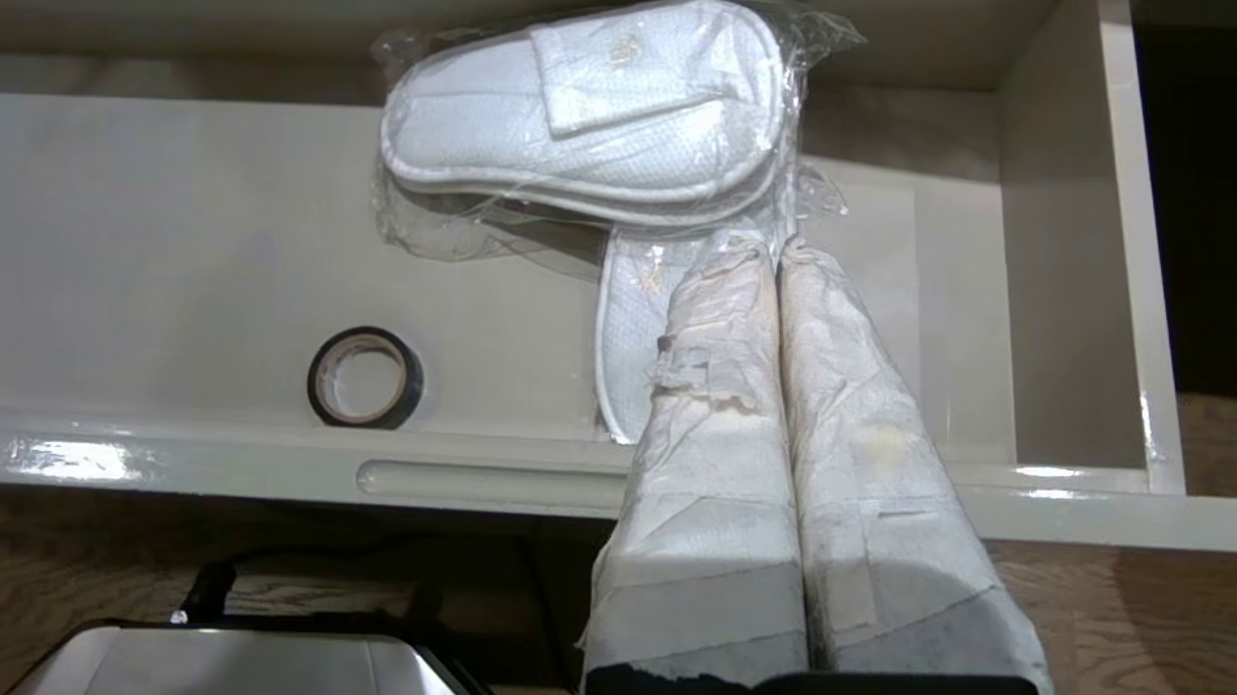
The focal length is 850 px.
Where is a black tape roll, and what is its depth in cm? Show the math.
Pixel: (354, 341)
Edge pixels: (307, 377), (423, 377)
Apparent size = 423 - 307 = 116 px
Physical size ≈ 6.4 cm
Depth = focal length × physical size / apparent size = 850 × 6.4 / 116 = 46.9 cm
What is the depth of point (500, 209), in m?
0.492
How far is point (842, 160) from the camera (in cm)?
50.6
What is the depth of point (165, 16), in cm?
51.3
